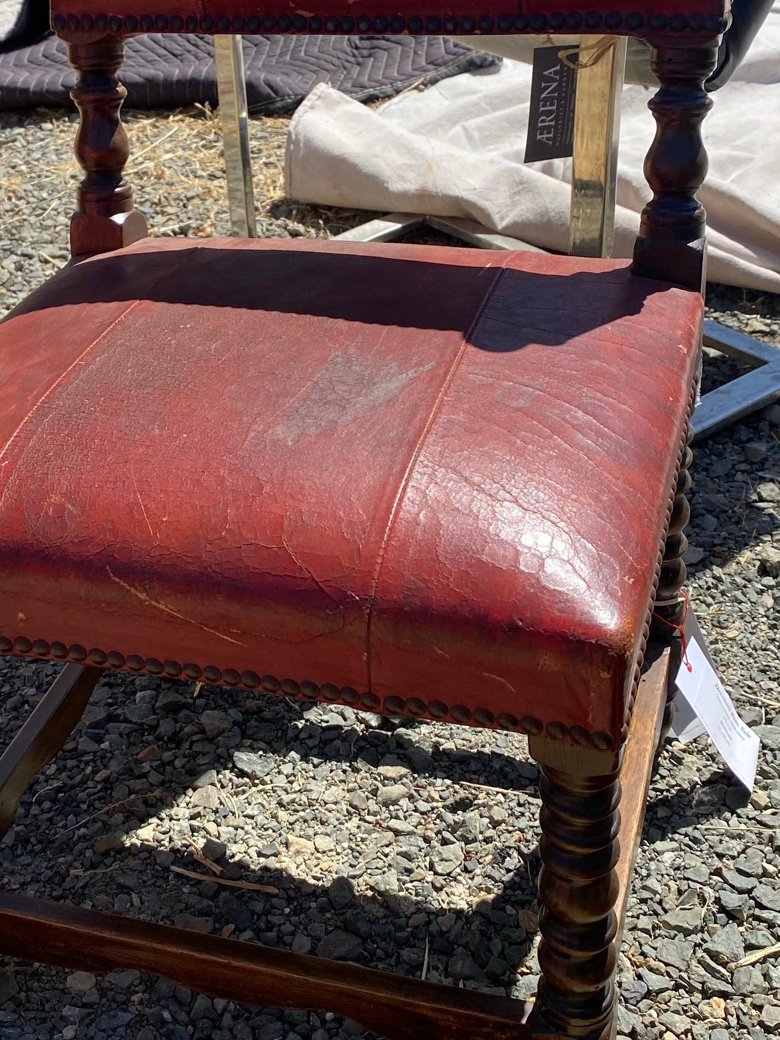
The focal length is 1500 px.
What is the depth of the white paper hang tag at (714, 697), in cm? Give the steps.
Endpoints: (690, 604), (749, 790)
Real size ≈ 19.9 cm
Apparent size = sqrt((749 - 690)^2 + (790 - 604)^2) = 195 px
Depth = focal length * real size / apparent size = 1500 * 19.9 / 195 = 153.1 cm
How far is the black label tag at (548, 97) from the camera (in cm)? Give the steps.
Endpoints: (555, 46), (548, 160)
Real size ≈ 15.0 cm
Apparent size = sqrt((555 - 548)^2 + (160 - 46)^2) = 114 px
Depth = focal length * real size / apparent size = 1500 * 15.0 / 114 = 197.4 cm
